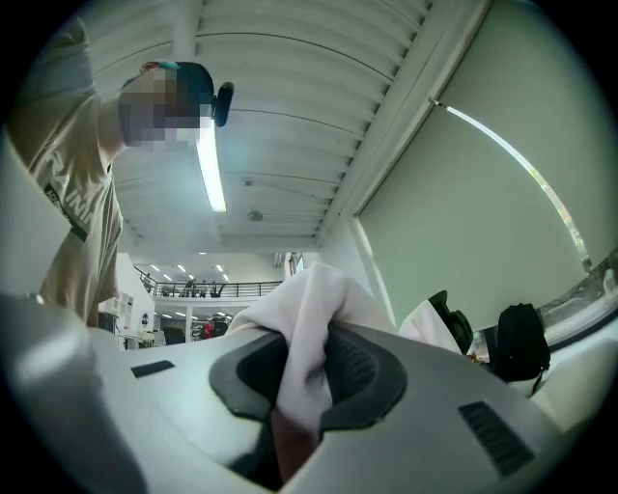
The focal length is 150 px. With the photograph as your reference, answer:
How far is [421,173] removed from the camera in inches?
45.49

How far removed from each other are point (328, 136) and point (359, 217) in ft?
4.075

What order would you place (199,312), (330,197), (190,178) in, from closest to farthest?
1. (190,178)
2. (330,197)
3. (199,312)

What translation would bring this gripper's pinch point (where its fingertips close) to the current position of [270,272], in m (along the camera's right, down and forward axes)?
(-1.909, 1.208, 6.783)

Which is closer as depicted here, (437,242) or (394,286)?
(437,242)

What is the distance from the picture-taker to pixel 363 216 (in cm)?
209.9

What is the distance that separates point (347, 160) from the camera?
1769 mm

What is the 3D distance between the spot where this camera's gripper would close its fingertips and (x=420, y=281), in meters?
1.590

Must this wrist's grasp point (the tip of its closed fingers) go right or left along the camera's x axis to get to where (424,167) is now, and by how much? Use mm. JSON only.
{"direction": "right", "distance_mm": 1131}

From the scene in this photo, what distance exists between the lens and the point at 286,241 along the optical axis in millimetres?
3030

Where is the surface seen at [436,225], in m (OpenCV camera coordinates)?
(1.142, -0.194, 1.066)

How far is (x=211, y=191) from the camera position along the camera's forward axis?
54.81 inches

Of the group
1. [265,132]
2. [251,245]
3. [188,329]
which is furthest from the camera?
[188,329]

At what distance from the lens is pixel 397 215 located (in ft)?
4.933

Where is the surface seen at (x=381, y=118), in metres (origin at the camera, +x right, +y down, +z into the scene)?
(0.790, -1.422, 1.201)

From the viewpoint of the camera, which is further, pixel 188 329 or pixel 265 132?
pixel 188 329

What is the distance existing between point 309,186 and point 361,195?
764mm

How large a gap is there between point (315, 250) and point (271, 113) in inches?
99.86

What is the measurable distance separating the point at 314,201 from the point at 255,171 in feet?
3.367

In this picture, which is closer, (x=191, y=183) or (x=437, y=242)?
(x=437, y=242)

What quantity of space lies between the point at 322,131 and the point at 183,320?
9873mm

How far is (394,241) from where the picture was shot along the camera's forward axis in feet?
5.110

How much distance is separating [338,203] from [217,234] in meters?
2.131

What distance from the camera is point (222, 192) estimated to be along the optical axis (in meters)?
1.448

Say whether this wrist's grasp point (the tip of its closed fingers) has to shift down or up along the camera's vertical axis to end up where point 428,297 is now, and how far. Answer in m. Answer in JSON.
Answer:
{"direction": "down", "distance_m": 0.432}

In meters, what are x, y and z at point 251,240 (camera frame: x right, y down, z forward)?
(-1.181, -0.120, 2.810)

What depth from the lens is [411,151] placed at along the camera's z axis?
1215 millimetres
